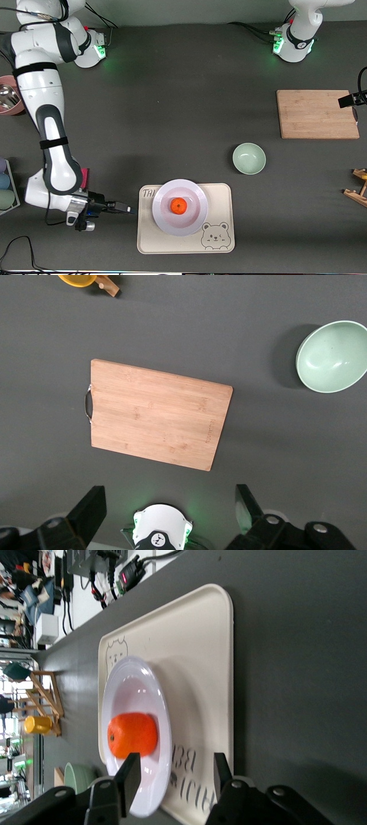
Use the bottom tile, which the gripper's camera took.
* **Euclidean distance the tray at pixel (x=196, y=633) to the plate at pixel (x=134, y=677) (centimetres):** 13.0
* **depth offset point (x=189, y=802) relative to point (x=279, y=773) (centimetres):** 8.5
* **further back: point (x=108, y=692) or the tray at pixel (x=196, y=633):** point (x=108, y=692)
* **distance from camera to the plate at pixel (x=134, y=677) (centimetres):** 34.6
